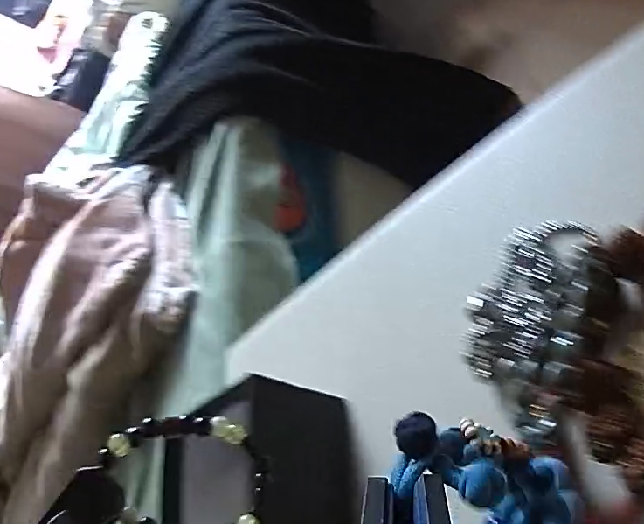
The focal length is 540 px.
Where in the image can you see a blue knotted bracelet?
(512,494)

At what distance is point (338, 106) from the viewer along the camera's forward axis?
2.357ft

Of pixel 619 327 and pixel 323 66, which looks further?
pixel 323 66

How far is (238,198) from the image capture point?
0.56 metres

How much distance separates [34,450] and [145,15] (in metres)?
1.18

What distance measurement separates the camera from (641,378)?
144 millimetres

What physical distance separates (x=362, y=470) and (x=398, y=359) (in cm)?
5.6

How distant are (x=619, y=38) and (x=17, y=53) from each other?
244.9cm

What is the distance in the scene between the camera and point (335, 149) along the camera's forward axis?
0.75 m

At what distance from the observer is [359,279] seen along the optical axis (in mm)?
295

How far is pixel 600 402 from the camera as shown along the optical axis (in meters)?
0.14

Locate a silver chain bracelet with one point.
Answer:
[534,315]

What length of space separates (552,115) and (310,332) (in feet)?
0.59

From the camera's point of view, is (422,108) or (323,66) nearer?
(323,66)

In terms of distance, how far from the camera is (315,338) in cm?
31.0

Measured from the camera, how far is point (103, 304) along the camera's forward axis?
515 mm

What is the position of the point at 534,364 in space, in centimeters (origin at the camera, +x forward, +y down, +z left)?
(18.4, 3.6, -7.7)

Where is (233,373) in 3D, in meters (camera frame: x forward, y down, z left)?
(0.375, 0.078, 0.064)

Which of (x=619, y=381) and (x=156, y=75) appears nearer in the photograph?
(x=619, y=381)
